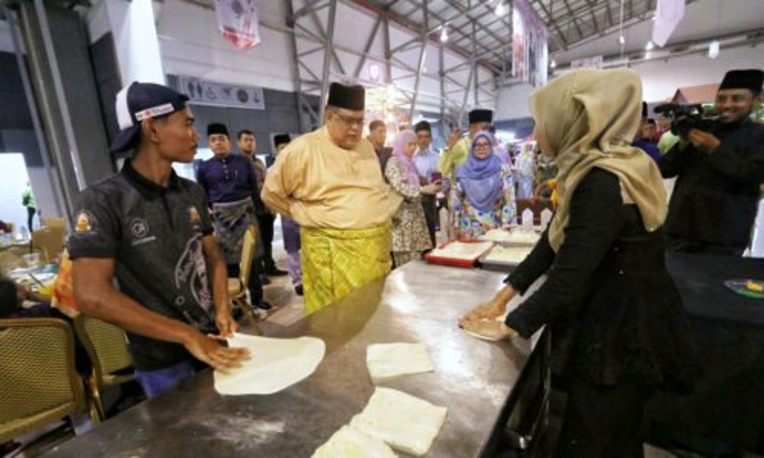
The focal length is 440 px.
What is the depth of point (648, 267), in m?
1.137
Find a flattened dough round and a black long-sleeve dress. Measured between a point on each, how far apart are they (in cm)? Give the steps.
Flattened dough round: at (271, 364), depth ≈ 117.2 cm
Black long-sleeve dress: at (605, 293), depth ≈ 115.6 cm
Offset in the image plane ≈ 90.2 cm
Depth offset = 117.2 − 115.6 = 1.6 cm
Distance = √(offset in the image plane² + depth offset²) = √(90.2² + 1.6²) = 90.2 cm
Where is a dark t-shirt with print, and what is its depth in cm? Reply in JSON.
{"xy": [150, 252], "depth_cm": 124.1}
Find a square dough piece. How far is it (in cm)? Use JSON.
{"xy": [396, 361], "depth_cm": 114.7}
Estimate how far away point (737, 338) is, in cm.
144.8
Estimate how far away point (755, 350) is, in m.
1.434
